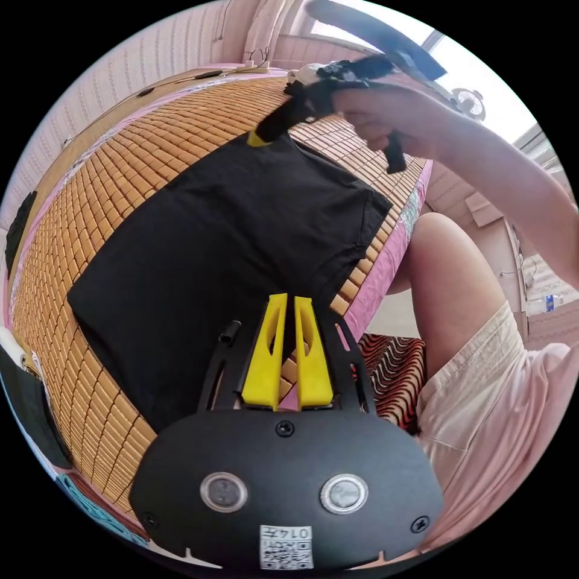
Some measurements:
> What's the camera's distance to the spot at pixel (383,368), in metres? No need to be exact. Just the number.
0.29
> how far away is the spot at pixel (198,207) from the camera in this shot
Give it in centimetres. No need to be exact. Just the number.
21
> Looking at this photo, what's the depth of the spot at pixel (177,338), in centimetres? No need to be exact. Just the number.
17
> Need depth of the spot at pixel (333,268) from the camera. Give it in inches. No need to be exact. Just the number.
9
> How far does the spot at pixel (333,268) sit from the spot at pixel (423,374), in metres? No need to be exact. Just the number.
0.27
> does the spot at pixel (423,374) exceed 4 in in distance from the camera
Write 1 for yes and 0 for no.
1
